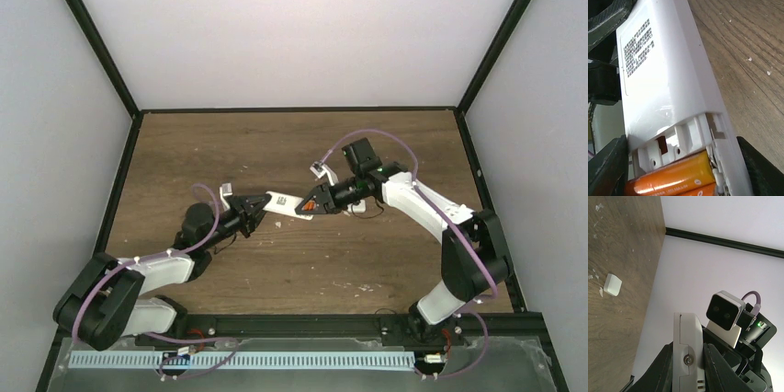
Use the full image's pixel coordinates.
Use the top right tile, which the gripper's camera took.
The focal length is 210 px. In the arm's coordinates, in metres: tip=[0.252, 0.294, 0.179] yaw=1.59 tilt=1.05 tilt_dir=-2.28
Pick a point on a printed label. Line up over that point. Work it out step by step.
Printed label: pixel (636, 49)
Going straight down, the gripper lands at: (687, 149)
Error right in the picture ~ -0.017 m
Error up in the picture ~ 0.047 m
Picture right, in the arm's axes = (cos(yaw), sin(yaw)) = (cos(1.59), sin(1.59)) = (-0.019, 1.000)
Picture up, in the arm's axes = (-sin(yaw), cos(yaw)) = (-1.000, -0.019)
Move = error right * picture right + error up * picture up = -0.017 * (-0.019, 1.000) + 0.047 * (-1.000, -0.019) = (-0.047, -0.018) m
Target = tip + move = (0.252, 0.294) + (-0.047, -0.018) = (0.205, 0.276) m
Distance to move = sqrt((-0.047)**2 + (-0.018)**2) = 0.050 m
Lined up before moving (within 0.02 m)? 0.050 >= 0.02, so no
